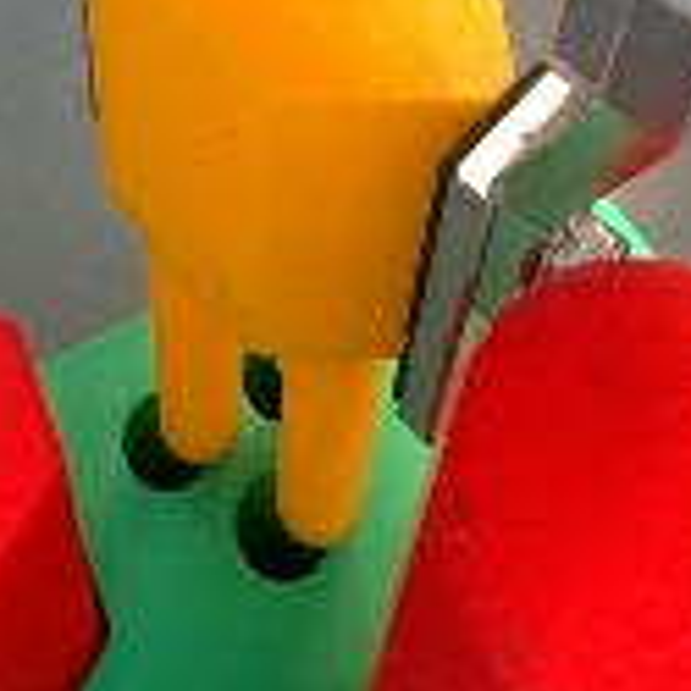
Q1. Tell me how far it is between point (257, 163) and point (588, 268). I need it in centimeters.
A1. about 4.6 centimeters

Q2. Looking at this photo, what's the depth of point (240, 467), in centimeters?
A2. about 20.0 centimeters

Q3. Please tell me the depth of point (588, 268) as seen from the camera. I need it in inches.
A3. about 4.0 inches

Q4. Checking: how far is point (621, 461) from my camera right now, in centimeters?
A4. about 8.9 centimeters

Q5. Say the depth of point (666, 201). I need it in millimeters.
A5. about 334 millimeters

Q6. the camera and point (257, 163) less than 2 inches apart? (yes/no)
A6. no

